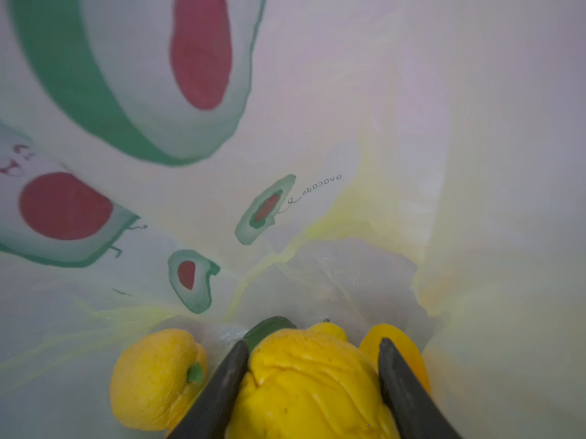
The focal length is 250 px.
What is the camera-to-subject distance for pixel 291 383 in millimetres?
72

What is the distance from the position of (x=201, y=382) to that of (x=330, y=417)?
0.586 ft

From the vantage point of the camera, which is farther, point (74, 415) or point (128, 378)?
point (74, 415)

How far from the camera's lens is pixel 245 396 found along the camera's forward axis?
2.96 inches

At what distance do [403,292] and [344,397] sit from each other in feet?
0.62

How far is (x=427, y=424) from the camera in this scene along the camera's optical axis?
0.200ft

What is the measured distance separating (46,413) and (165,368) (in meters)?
0.17

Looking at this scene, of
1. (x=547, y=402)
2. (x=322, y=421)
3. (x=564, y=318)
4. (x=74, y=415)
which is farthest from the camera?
(x=74, y=415)

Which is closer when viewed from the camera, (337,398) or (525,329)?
(337,398)

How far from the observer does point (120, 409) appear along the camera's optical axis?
0.19m

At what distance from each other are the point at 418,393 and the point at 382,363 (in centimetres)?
1.6

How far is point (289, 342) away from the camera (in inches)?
3.22

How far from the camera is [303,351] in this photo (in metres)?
0.08

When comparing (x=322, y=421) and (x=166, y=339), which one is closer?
(x=322, y=421)

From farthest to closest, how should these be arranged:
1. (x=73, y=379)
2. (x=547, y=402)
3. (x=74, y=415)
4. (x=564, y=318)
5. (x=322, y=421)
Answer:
(x=73, y=379), (x=74, y=415), (x=564, y=318), (x=547, y=402), (x=322, y=421)

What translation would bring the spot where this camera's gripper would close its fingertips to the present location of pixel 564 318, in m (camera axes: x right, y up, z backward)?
(0.205, -0.024, -0.080)

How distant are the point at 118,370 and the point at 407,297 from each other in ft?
0.81

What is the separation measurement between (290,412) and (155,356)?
0.17 metres

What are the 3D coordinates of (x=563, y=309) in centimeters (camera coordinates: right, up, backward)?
(21.6, -6.8, -18.0)

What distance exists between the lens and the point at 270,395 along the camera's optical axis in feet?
0.23

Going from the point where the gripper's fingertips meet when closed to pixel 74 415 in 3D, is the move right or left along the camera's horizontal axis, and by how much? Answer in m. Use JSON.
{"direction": "left", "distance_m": 0.211}

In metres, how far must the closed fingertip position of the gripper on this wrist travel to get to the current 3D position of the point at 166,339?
0.17

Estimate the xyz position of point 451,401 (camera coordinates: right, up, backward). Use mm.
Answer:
(115, -123, -172)

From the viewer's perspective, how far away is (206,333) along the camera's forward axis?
0.886 ft

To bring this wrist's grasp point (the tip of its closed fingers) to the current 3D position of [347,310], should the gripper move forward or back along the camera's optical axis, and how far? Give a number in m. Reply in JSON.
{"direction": "forward", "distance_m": 0.144}

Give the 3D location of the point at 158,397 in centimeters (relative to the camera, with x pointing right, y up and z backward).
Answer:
(-9.4, -11.8, -18.6)

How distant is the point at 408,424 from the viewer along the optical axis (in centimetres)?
6.6
